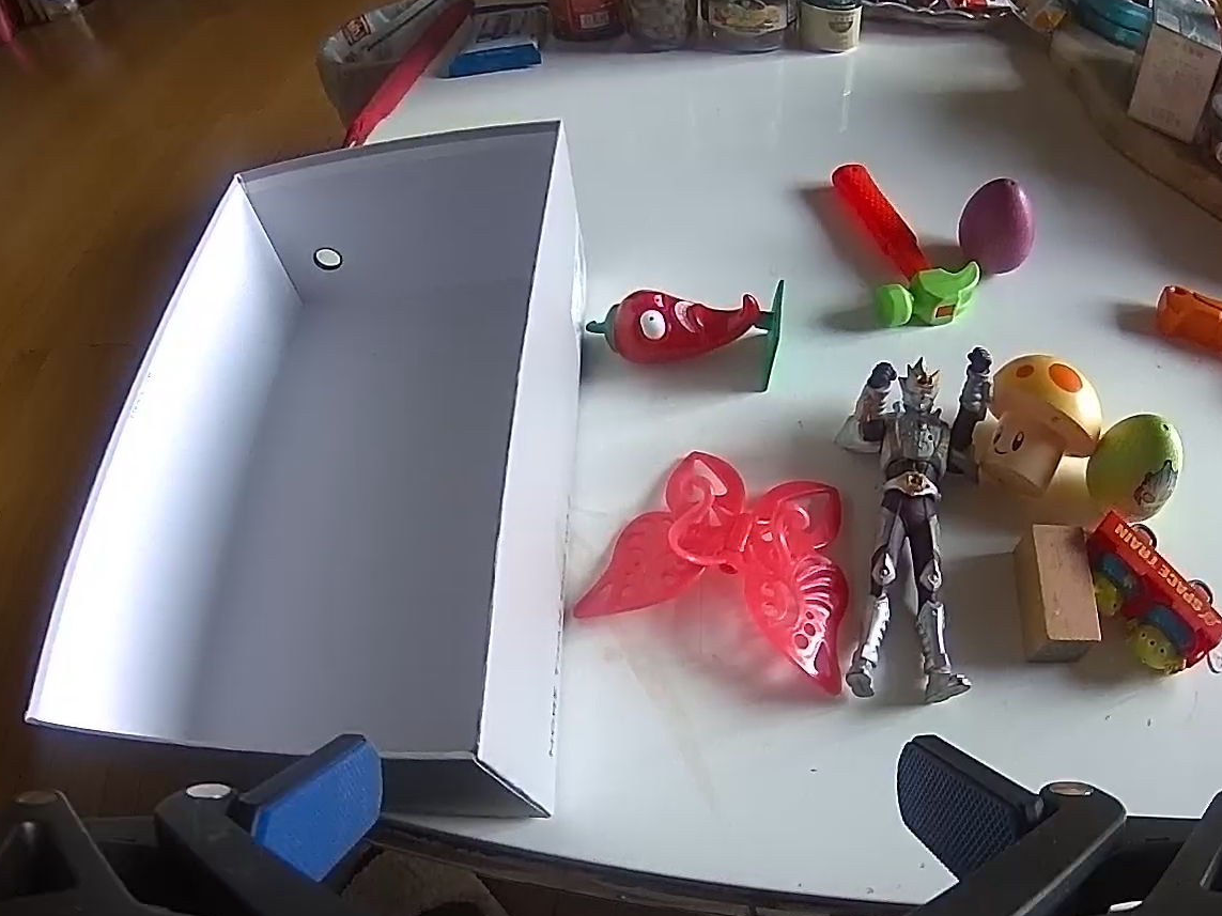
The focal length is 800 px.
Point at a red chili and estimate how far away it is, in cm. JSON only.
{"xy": [679, 324], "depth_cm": 41.2}
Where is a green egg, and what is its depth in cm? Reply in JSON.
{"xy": [1134, 466], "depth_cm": 33.3}
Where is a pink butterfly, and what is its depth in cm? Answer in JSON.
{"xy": [791, 588], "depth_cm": 35.9}
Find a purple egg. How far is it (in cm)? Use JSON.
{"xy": [993, 223], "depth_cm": 41.9}
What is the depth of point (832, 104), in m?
0.557
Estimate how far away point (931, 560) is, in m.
0.354
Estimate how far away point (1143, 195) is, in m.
0.500
